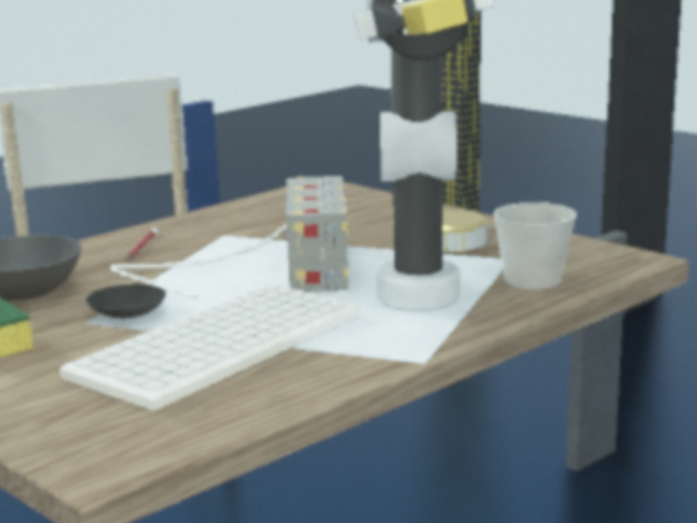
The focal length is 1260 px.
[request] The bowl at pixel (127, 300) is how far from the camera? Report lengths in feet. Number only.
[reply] 4.6
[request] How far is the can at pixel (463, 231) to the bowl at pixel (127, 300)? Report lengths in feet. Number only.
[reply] 1.4
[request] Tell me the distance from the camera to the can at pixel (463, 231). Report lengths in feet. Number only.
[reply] 5.0
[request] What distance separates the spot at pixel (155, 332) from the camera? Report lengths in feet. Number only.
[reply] 4.1
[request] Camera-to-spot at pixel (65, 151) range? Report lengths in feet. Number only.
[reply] 9.6
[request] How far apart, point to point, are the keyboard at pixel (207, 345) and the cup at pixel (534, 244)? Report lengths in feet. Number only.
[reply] 1.3
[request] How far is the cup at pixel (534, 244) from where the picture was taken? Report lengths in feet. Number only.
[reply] 4.6
